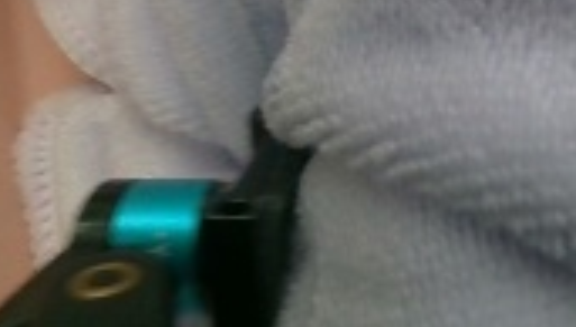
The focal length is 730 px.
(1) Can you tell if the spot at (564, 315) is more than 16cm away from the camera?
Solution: No.
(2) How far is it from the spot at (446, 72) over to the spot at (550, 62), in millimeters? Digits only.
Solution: 10
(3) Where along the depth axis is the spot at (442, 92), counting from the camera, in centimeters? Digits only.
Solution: 6.6
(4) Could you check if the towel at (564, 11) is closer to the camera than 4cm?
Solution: No.
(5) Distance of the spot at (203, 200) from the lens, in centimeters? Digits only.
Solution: 8.5
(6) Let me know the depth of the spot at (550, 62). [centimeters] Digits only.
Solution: 6.4
